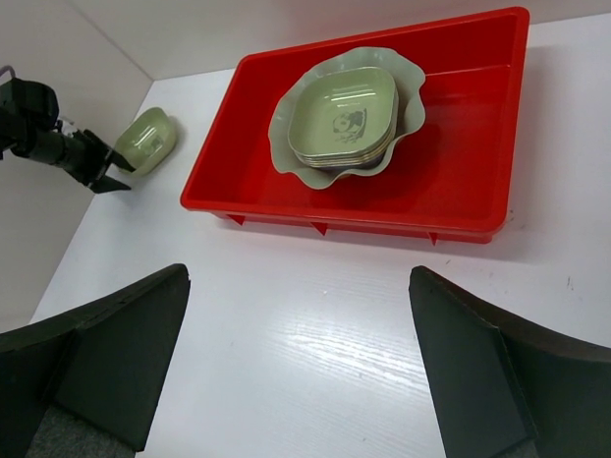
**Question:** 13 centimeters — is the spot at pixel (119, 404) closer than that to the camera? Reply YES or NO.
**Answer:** YES.

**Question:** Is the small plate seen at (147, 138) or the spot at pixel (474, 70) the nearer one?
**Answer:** The spot at pixel (474, 70), I think.

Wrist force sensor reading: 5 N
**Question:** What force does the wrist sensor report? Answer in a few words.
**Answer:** 5 N

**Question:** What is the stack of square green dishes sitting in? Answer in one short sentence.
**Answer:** The stack sits in a wavy-edged green bowl.

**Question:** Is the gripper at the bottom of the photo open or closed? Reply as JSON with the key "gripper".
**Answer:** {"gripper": "open"}

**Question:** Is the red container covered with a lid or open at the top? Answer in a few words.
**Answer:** Open at the top.

